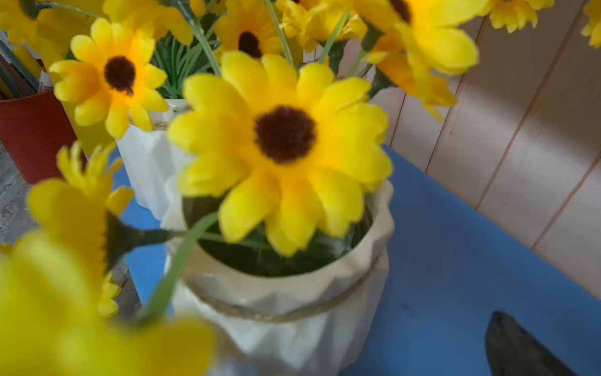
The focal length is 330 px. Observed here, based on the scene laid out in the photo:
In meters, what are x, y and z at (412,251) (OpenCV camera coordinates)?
(0.069, 0.036, 0.199)

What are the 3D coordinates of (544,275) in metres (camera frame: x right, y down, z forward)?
(0.146, 0.048, 0.186)

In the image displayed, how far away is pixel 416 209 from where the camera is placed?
221 mm

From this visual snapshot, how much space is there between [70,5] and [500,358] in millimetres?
257

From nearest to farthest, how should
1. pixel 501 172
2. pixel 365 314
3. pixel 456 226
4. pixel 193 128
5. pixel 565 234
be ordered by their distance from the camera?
pixel 193 128 → pixel 365 314 → pixel 456 226 → pixel 565 234 → pixel 501 172

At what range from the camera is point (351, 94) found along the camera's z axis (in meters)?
0.068

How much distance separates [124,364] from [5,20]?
0.198 metres

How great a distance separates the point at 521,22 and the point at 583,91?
8.80 inches

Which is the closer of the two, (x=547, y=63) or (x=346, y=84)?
(x=346, y=84)

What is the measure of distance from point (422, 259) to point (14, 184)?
482 millimetres

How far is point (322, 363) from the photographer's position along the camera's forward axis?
124mm

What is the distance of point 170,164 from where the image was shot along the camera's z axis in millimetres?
184

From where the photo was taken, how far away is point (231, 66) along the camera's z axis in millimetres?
65

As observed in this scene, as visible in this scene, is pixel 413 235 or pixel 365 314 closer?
pixel 365 314

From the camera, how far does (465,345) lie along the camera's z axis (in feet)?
0.539

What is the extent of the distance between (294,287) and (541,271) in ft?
0.570

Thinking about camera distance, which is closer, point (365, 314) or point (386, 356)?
point (365, 314)

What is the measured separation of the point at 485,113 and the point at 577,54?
10.3 cm

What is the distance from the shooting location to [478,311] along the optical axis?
0.570 feet

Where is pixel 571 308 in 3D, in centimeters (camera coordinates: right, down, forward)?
(15.0, 6.2, 17.4)

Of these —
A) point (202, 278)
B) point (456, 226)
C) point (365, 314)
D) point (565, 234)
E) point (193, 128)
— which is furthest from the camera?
point (565, 234)

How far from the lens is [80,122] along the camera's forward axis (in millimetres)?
114

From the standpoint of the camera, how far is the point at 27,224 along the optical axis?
0.398 meters
